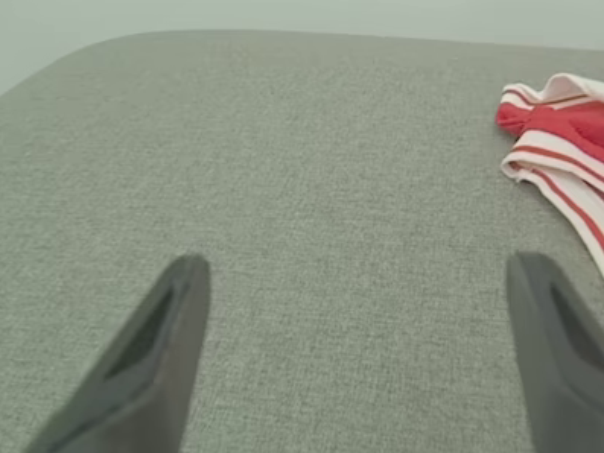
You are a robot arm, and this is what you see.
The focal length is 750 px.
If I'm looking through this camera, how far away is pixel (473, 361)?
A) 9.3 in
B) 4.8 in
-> A)
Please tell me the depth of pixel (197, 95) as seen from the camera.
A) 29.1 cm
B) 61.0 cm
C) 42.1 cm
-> C)
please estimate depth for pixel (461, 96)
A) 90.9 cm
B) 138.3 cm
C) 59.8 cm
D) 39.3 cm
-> D)
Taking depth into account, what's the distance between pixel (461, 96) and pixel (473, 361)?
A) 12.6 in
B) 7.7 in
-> B)
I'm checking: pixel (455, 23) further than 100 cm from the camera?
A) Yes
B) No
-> B)
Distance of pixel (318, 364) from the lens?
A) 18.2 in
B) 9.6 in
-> B)
